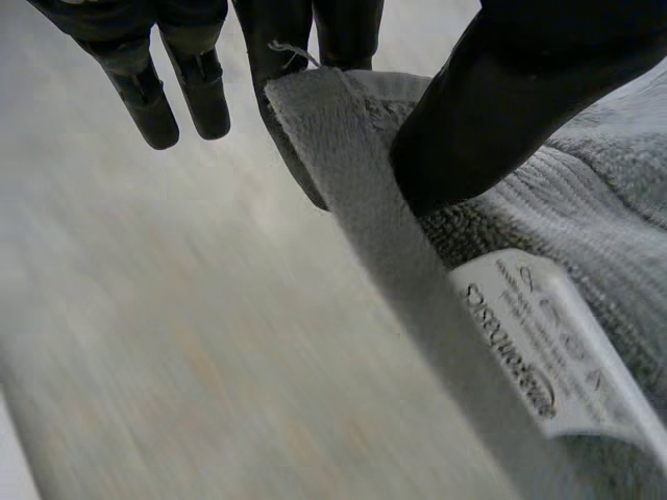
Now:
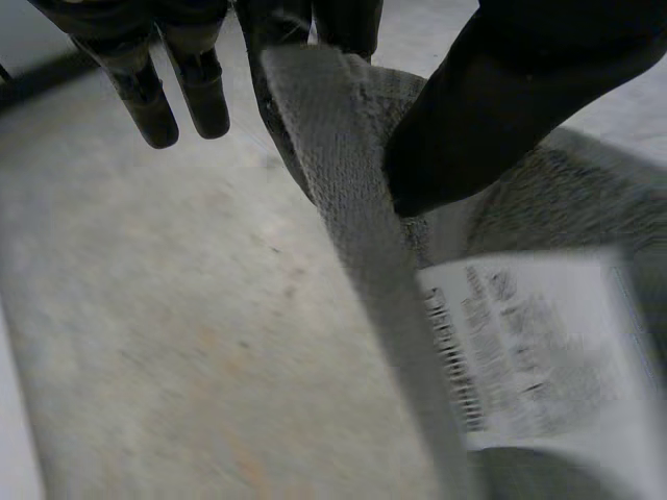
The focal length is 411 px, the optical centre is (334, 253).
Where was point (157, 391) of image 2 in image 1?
[107, 292]
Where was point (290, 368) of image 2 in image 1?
[239, 269]
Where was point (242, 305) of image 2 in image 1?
[191, 210]
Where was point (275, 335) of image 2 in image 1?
[225, 239]
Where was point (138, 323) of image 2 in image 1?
[83, 227]
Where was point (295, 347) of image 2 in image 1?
[245, 250]
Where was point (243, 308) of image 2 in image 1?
[192, 213]
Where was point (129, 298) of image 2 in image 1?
[73, 202]
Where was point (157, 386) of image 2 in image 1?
[107, 288]
